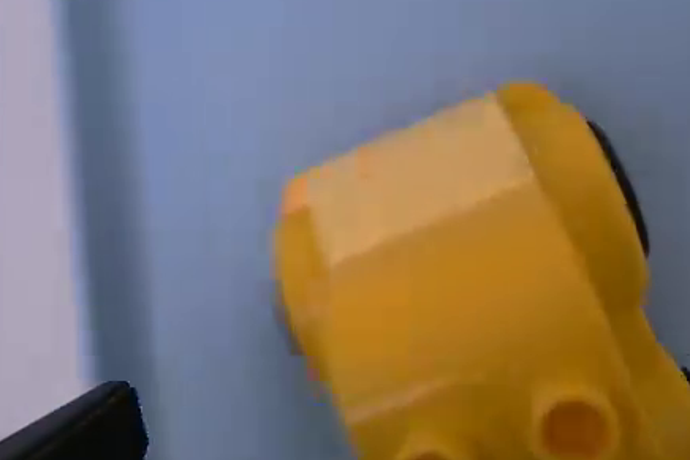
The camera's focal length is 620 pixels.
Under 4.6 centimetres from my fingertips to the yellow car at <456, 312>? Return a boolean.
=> true
